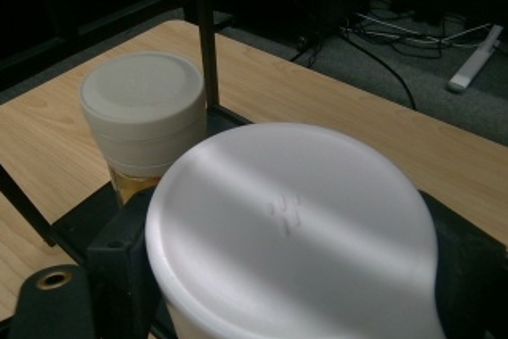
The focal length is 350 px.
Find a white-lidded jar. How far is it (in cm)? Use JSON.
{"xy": [140, 91], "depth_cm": 15.1}
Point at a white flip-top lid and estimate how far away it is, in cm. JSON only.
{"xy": [292, 234], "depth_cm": 5.9}
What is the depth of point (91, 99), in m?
0.148
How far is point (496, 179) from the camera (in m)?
0.323
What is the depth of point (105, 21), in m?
0.221
